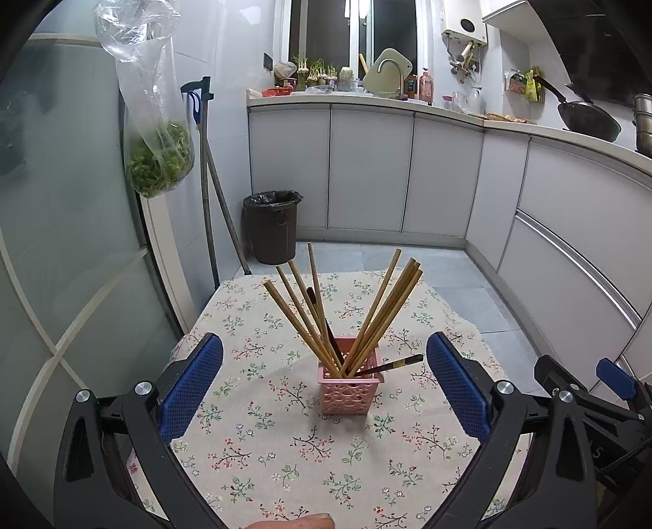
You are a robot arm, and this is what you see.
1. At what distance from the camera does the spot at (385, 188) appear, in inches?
Around 47.5 inches.
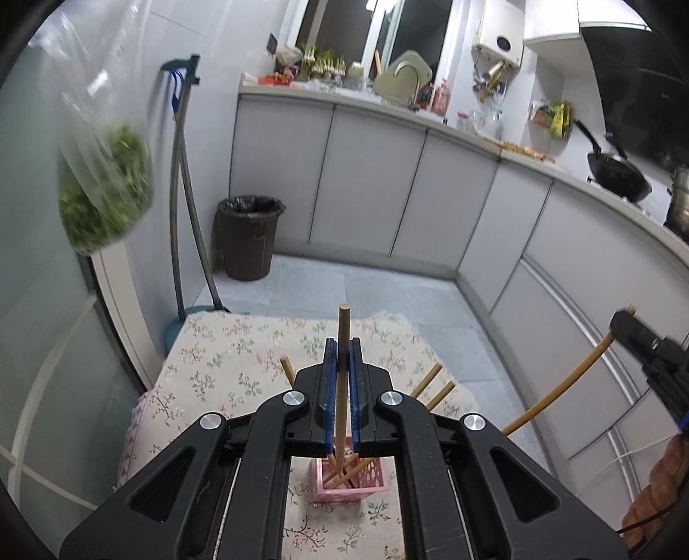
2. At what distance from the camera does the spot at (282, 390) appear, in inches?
Around 15.8 inches.
